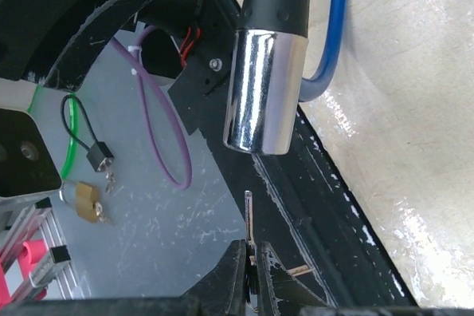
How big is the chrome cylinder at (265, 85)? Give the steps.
Physical size ≈ 3.8 cm
Opposite edges: (257, 153), (272, 31)
Size in the image = √((272 - 257)² + (153 - 31)²) = 123 px
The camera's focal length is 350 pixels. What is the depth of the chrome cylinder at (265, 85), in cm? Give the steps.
Distance = focal length · physical size / size in the image = 350 · 3.8 / 123 = 10.8 cm
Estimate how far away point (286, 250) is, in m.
0.333
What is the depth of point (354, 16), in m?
0.281
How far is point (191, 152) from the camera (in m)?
0.401
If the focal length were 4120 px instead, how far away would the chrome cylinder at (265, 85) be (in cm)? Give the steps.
Distance = focal length · physical size / size in the image = 4120 · 3.8 / 123 = 127.3 cm
